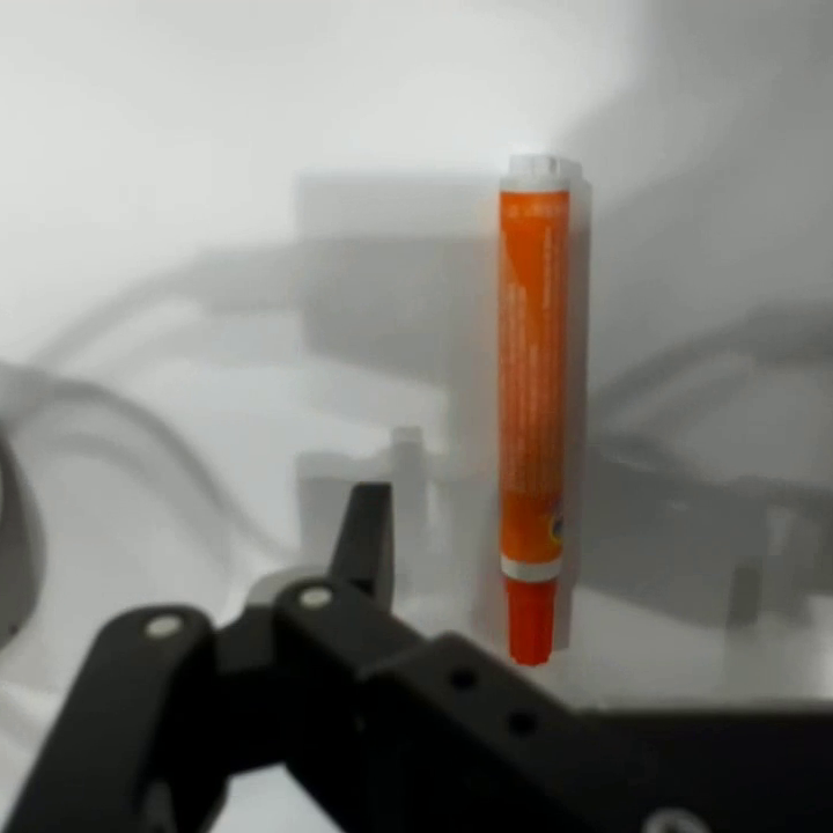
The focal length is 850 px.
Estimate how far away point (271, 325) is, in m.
0.21
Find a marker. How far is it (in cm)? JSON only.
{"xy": [537, 186], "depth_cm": 18.6}
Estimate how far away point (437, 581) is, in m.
0.23
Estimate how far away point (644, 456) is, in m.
0.22
